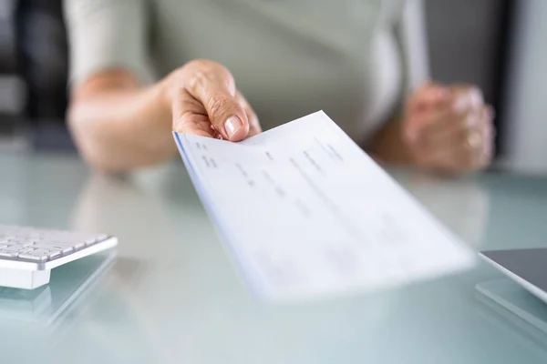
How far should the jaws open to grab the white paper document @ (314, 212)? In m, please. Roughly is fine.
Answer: 0.07 m.
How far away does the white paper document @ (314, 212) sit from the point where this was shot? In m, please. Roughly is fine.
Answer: 0.34 m.
